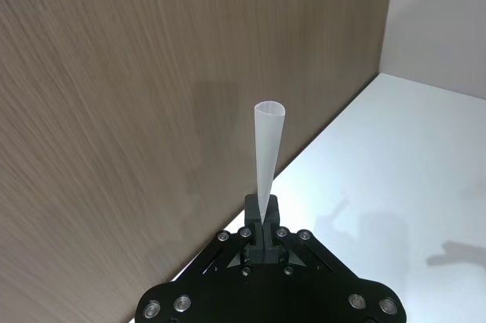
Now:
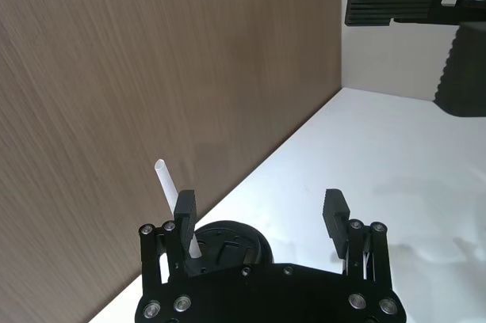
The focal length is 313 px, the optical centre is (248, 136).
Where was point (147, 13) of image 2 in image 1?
[201, 16]
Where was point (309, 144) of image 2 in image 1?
[346, 139]
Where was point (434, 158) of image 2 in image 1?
[481, 167]
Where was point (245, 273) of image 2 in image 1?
on the gripper
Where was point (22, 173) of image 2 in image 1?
[75, 197]
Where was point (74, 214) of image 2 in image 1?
[122, 228]
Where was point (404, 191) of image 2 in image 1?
[448, 202]
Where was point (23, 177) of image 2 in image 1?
[75, 200]
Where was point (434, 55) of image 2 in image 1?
out of view
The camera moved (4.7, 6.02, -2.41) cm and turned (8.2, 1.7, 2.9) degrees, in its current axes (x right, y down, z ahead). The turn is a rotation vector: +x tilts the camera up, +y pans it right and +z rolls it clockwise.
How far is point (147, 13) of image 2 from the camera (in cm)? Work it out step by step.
Match in image 1: (201, 16)
Lens distortion: small
Without the rotation = (201, 16) rotated by (-8.2, -1.7, -2.9) degrees = (189, 67)
Parallax in y = 67 - 13 = 54 px
Pixels from centre = 67 - 136 = -69 px
Depth = (focal length * move down - pixels from centre * move ahead) / parallax = (313 * 6.02 - (-69) * (-2.41)) / 54 = (1884.26 - 166.29) / 54 = 1717.97 / 54 = 31.8 cm
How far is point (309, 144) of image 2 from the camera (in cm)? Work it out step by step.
Match in image 1: (346, 139)
Lens distortion: small
Without the rotation = (346, 139) rotated by (-8.2, -1.7, -2.9) degrees = (338, 179)
Parallax in y = 179 - 144 = 35 px
Pixels from centre = 179 - 136 = 43 px
Depth = (focal length * move down - pixels from centre * move ahead) / parallax = (313 * 6.02 - 43 * (-2.41)) / 35 = (1884.26 - (-103.63)) / 35 = 1987.89 / 35 = 56.8 cm
